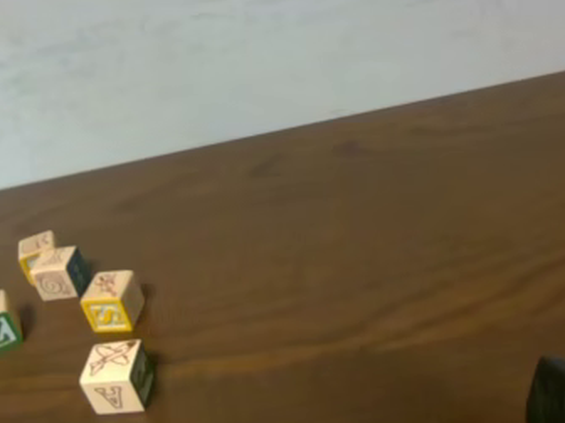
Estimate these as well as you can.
> As the camera sees it, are both 'the gripper isn't right of the wooden block located at (111,301)' and 'the wooden block located at (111,301) isn't left of the gripper' true?
No
> Would turning the camera to the left make the wooden block located at (111,301) drift toward the edge of the frame?
No
